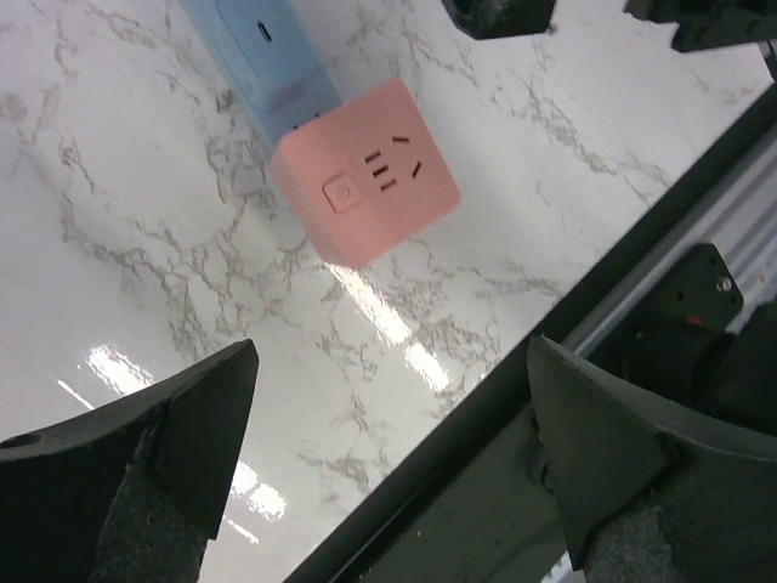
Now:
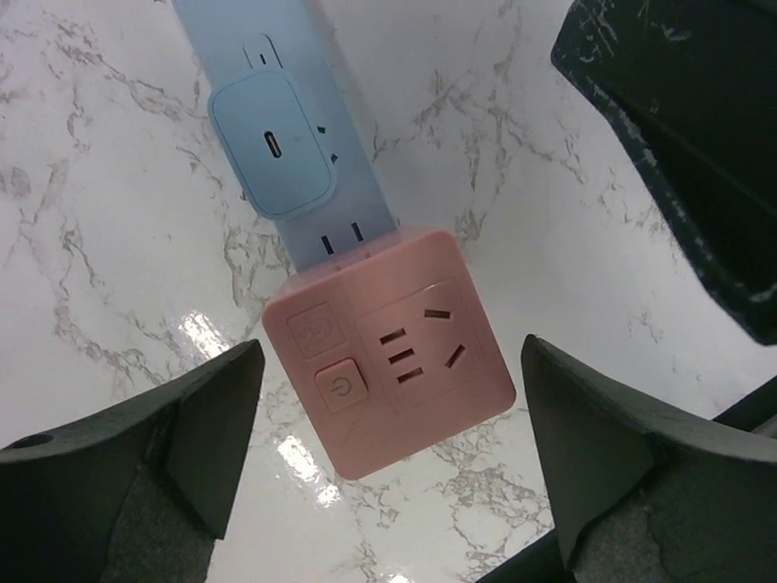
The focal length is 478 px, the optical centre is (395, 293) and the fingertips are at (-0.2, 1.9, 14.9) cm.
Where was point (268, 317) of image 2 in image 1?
[285, 147]
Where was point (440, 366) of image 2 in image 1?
[407, 177]
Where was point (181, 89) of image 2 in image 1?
[154, 21]
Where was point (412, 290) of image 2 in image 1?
[381, 123]
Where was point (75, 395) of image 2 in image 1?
[88, 295]
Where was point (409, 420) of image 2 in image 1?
[393, 217]
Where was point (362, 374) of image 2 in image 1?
[355, 184]
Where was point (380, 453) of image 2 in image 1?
[375, 241]
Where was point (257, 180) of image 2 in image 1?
[255, 58]
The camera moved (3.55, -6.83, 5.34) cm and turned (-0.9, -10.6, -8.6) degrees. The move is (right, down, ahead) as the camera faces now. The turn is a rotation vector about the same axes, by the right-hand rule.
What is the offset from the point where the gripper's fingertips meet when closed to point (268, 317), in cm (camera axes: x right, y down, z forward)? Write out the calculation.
Same point in image 1: (285, 147)
Lens distortion: small
Corrected for the turn = (285, 147) rotated by (0.9, 10.6, 8.6) degrees = (398, 134)
Disparity in y = 134 - 317 = -183 px
Pixels from centre = 134 - 293 = -159 px
Depth = (focal length × move down - pixels from centre × move ahead) / disparity = (478 × (-6.83) - (-159) × 5.34) / (-183) = (-3264.74 - (-849.06)) / (-183) = -2415.68 / (-183) = 13.2 cm
Right of the camera = (x - centre x) × depth / focal length = (268 - 395) × 13.2 / 478 = -3.5 cm
Down from the camera = (y - centre y) × depth / focal length = (317 - 293) × 13.2 / 478 = 0.7 cm
From the fingertips = (right, down, depth) - fingertips = (-3.5, 0.7, 13.2) - (-0.2, 1.9, 14.9) = (-3.3, -1.2, -1.7) cm
Is that point where the fingertips would close? no
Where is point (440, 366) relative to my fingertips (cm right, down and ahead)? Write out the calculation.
Same point in image 1: (407, 177)
Lens distortion: small
Corrected for the turn = (407, 177) rotated by (0.9, 10.6, 8.6) degrees = (515, 176)
Disparity in y = 176 - 366 = -190 px
Pixels from centre = 176 - 293 = -117 px
Depth = (focal length × move down - pixels from centre × move ahead) / disparity = (478 × (-6.83) - (-117) × 5.34) / (-190) = (-3264.74 - (-624.78)) / (-190) = -2639.96 / (-190) = 13.9 cm
Right of the camera = (x - centre x) × depth / focal length = (440 - 395) × 13.9 / 478 = 1.3 cm
Down from the camera = (y - centre y) × depth / focal length = (366 - 293) × 13.9 / 478 = 2.1 cm
From the fingertips = (right, down, depth) - fingertips = (1.3, 2.1, 13.9) - (-0.2, 1.9, 14.9) = (1.5, 0.2, -1.0) cm
Is that point where the fingertips would close? yes
